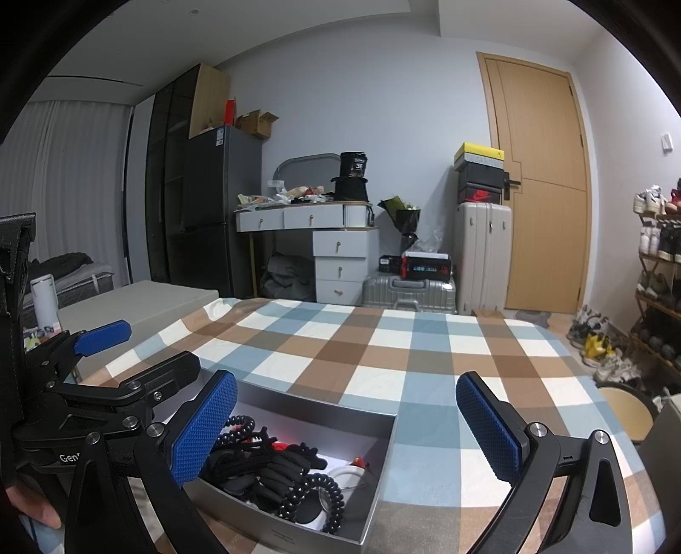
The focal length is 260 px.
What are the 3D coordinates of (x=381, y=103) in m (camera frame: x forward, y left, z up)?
(1.579, -0.250, 1.453)

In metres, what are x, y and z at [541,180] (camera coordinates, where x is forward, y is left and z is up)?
(1.400, -1.418, 0.846)

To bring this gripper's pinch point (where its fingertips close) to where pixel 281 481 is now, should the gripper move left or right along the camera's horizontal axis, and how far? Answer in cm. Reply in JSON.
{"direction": "left", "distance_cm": 4.0}

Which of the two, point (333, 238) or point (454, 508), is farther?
point (333, 238)

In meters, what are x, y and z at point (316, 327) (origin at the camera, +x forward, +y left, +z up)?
(0.455, 0.056, -0.055)

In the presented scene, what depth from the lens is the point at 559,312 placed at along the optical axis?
62.89 inches

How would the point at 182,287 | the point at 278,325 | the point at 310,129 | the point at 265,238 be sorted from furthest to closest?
the point at 265,238, the point at 310,129, the point at 182,287, the point at 278,325

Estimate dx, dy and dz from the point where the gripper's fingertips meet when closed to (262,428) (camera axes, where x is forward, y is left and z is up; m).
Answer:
(0.054, 0.069, -0.069)

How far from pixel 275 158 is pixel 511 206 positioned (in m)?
1.900

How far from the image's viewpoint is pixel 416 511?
13.3 centimetres

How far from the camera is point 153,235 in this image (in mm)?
2054

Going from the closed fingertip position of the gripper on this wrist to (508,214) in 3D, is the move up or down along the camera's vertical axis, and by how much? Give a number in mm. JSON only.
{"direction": "up", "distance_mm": 468}

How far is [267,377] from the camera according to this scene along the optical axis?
0.305 meters

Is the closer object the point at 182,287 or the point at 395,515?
the point at 395,515

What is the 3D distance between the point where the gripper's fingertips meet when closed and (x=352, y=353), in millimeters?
243

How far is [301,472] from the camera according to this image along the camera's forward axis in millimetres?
136

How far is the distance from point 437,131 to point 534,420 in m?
1.926

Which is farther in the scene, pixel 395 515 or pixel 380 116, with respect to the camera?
pixel 380 116

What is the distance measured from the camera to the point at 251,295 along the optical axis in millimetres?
1979

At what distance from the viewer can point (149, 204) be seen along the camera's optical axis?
6.454 ft

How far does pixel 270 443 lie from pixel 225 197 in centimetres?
186.2

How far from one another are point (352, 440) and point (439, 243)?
1465mm

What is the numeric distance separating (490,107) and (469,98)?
170 millimetres

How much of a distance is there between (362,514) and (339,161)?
1989 mm

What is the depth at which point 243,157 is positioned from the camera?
5.654 ft

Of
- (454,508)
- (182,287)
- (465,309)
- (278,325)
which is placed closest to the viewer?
(454,508)

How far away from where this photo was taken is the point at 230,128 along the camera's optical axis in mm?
1502
